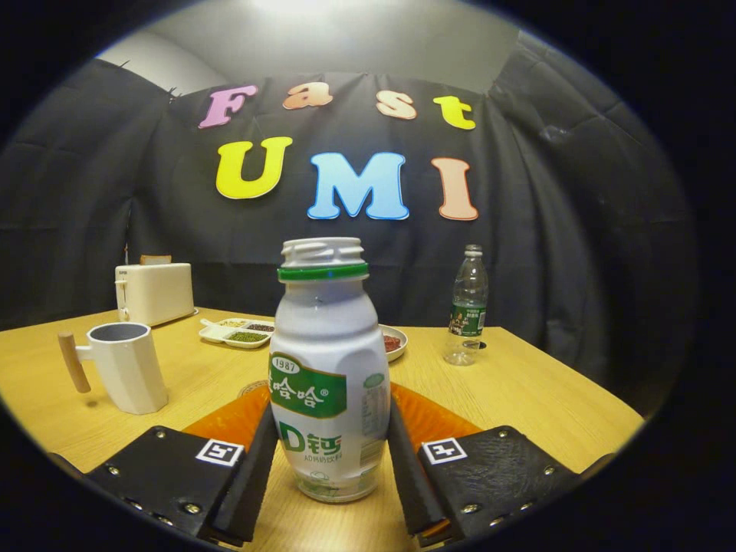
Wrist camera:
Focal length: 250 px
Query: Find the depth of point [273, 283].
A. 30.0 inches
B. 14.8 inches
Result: A
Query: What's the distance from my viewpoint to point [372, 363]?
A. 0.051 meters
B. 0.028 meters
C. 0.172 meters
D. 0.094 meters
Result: D
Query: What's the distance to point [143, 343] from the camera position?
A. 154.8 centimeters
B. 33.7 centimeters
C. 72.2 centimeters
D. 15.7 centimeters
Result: D
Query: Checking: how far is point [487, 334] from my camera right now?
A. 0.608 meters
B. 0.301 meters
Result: A
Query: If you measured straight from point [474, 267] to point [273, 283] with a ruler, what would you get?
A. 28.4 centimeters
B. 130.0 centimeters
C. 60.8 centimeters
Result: C
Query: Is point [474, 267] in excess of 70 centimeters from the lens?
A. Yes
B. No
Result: B
